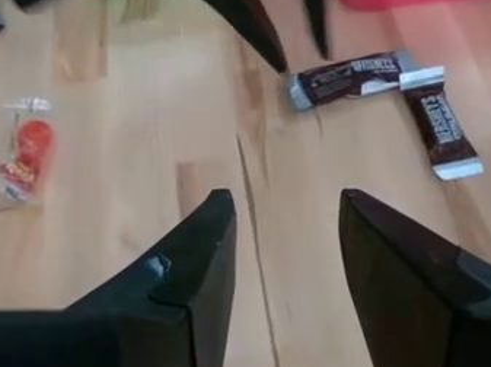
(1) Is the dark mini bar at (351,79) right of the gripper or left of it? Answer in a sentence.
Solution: I'm going with right.
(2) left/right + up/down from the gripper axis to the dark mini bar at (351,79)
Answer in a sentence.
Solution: It's 5.5 cm to the right and 2.3 cm down.
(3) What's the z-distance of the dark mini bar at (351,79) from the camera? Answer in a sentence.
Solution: I'd say 32.3 cm.
